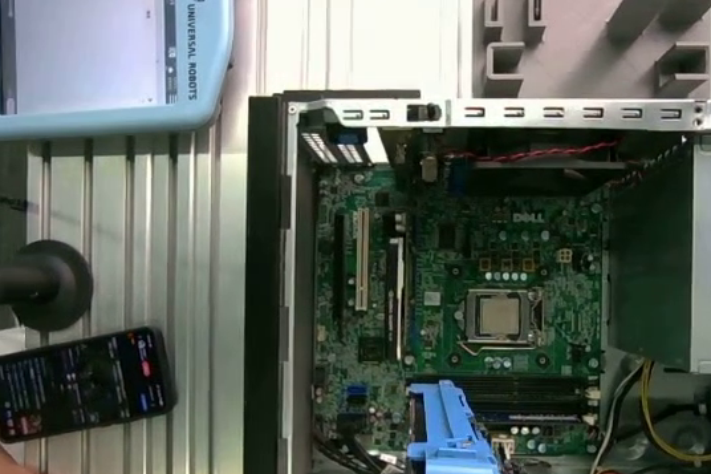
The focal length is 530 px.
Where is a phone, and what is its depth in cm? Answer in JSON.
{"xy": [104, 380], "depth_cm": 46.0}
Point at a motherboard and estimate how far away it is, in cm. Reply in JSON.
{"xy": [442, 283], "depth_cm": 44.7}
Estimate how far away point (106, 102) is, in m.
0.442
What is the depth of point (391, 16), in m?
0.465
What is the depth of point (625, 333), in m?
0.414
